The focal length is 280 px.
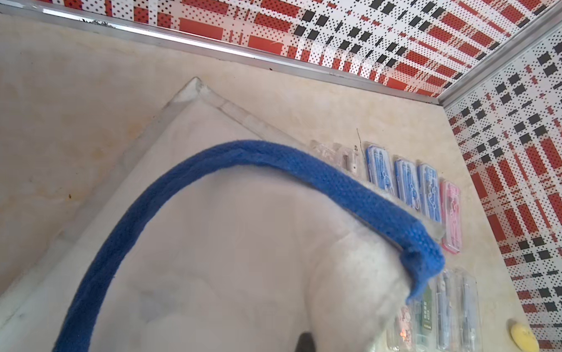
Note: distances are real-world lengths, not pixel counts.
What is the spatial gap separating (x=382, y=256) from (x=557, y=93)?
31.21 inches

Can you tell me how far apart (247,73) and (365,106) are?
0.874 feet

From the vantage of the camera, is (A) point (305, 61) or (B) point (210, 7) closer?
(B) point (210, 7)

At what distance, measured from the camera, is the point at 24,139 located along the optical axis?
336 mm

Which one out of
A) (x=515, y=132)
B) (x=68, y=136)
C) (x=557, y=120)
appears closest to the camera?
(x=68, y=136)

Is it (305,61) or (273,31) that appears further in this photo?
(305,61)

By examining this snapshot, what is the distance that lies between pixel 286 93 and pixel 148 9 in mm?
239

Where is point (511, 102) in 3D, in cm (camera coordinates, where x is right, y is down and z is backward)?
(59.6, -17.8, -65.4)

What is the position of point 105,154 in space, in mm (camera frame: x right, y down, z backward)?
(-202, -22, -361)

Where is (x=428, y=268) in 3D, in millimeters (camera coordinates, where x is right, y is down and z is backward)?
(52, 30, -90)

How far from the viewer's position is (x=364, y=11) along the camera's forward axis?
0.525m

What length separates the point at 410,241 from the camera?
0.091m

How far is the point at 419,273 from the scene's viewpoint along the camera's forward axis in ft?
0.295

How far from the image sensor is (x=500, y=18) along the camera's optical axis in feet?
1.869

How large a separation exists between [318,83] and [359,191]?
0.501 meters

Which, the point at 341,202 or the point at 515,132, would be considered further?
the point at 515,132

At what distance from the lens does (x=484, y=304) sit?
0.524m

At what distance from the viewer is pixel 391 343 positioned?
40.0cm

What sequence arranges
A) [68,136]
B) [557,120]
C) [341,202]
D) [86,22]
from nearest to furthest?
1. [341,202]
2. [68,136]
3. [86,22]
4. [557,120]

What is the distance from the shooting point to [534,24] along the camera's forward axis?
58.4 cm

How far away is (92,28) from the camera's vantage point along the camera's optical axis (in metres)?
0.424

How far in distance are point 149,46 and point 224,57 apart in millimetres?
115

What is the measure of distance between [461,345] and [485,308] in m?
0.130
